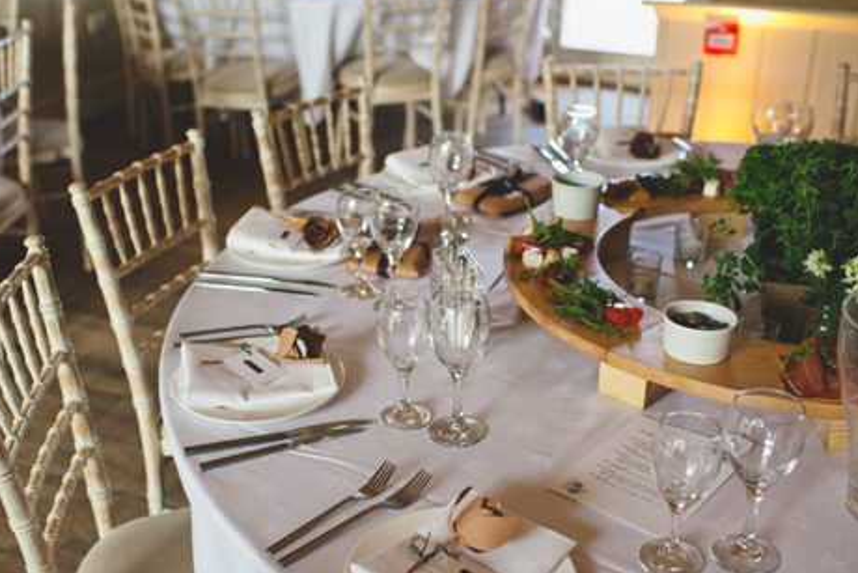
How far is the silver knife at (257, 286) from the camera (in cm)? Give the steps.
Opposite edges: (194, 284), (318, 293)
Physical size across the line of sight ≈ 23.0 cm
Size in pixels = √((318 - 194)² + (293 - 284)²) = 124 px
Focal length ≈ 910 px
Distance = focal length · physical size / size in pixels = 910 · 23.0 / 124 = 168.8 cm
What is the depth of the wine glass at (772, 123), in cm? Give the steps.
Opposite edges: (772, 98), (772, 143)
Physical size across the line of sight ≈ 10.8 cm
Size in pixels = 143 - 98 = 45 px
Distance = focal length · physical size / size in pixels = 910 · 10.8 / 45 = 218.4 cm
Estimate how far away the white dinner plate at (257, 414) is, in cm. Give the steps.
Opposite edges: (172, 397), (344, 379)
Physical size across the line of sight ≈ 25.0 cm
Size in pixels = √((344 - 172)² + (397 - 379)²) = 173 px
Distance = focal length · physical size / size in pixels = 910 · 25.0 / 173 = 131.5 cm
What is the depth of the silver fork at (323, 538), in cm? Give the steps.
Opposite edges: (284, 567), (432, 476)
Physical size across the line of sight ≈ 21.6 cm
Size in pixels = √((432 - 284)² + (567 - 476)²) = 174 px
Distance = focal length · physical size / size in pixels = 910 · 21.6 / 174 = 113.0 cm
